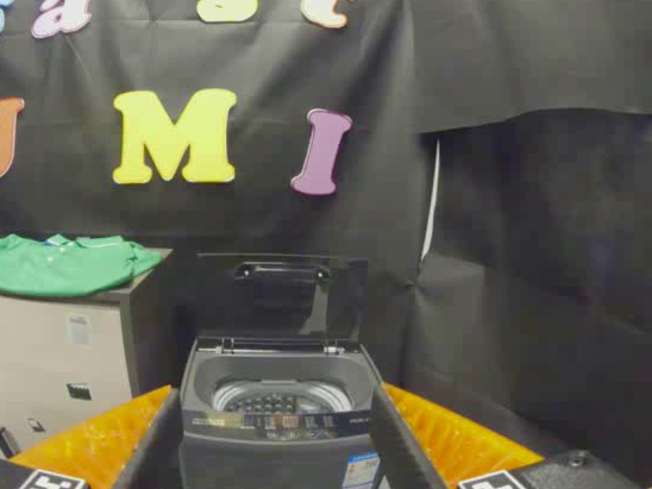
I need to know if the folded green shirt at pixel (x=52, y=264) is closer than 30 centimetres to the camera. True or false?
false
what is distance of the cabinet at pixel (x=46, y=358) to the camera
Tell me briefly.
Roughly 45.4 centimetres from the viewpoint.
Give the depth of pixel (x=130, y=11) relative to the camera. Tell me briefly.
Depth: 90.0 centimetres.
For this image, determine the depth of pixel (x=118, y=225). Tell me briefly.
I'd estimate 108.9 centimetres.
Checking: how far is the folded green shirt at pixel (x=52, y=264) from the cabinet at pixel (x=46, y=358)? Tell me briefly.
I get 17.4 centimetres.
What is the distance between the camera and pixel (x=415, y=303)? Tell me briefly.
I'd say 122.3 centimetres.
What's the depth of pixel (x=207, y=138) in this frame? Tell me briefly.
The depth is 109.8 centimetres.
